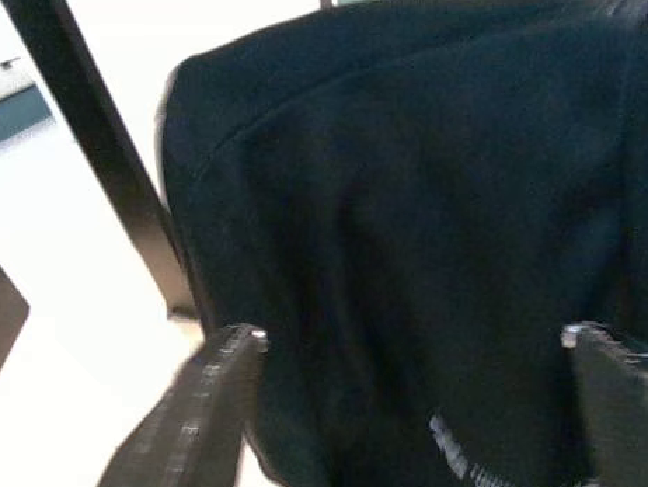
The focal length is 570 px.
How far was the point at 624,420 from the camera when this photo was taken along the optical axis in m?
0.082

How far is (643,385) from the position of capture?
78 mm

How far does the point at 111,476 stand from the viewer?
72mm

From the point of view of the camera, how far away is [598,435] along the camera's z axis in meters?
0.092

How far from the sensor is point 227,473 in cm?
8.9

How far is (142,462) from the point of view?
7.3cm

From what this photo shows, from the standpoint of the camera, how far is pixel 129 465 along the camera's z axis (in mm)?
73

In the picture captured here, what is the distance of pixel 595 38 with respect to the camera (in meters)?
0.106
